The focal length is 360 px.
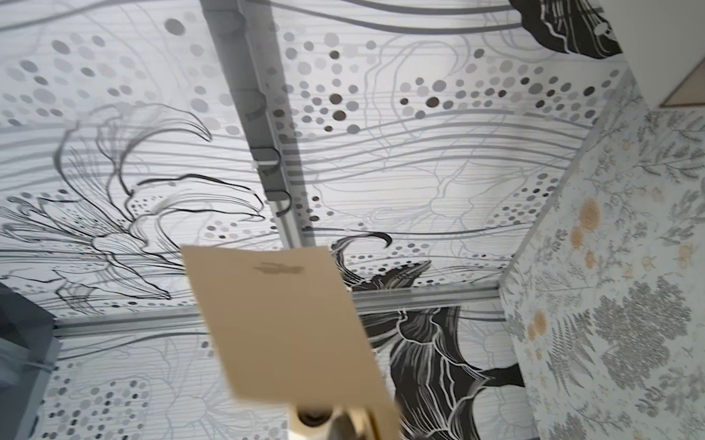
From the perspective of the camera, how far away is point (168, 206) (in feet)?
1.84

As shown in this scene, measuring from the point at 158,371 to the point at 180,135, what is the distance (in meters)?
0.52

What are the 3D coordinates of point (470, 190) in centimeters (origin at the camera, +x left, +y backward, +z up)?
(-19.1, -56.5, 4.3)

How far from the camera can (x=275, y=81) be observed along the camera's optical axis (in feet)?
1.38

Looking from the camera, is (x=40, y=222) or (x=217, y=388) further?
(x=217, y=388)

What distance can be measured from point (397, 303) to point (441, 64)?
0.52 meters

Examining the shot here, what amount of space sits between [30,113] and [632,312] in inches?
27.61

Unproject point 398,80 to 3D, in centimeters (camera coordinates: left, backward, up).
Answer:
(-5.5, -42.4, 14.8)

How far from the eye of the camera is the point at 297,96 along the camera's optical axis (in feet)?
1.43

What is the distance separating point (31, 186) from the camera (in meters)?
0.52

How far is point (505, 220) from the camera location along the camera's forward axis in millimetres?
622

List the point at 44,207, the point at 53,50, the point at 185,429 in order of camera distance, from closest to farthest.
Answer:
1. the point at 53,50
2. the point at 44,207
3. the point at 185,429

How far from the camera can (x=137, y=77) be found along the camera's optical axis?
1.343 feet

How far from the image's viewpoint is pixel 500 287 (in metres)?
0.74

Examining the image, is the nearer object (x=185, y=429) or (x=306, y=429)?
(x=306, y=429)

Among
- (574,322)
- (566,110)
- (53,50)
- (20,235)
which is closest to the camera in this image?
(53,50)

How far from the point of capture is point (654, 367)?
0.34 meters

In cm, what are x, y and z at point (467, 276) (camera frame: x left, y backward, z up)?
(-26.0, -77.3, -11.8)

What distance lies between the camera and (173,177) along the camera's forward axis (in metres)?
0.52

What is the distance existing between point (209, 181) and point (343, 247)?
251 mm

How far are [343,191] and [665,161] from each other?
0.39 meters

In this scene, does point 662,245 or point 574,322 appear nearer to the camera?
point 662,245

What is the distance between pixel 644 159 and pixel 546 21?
171mm
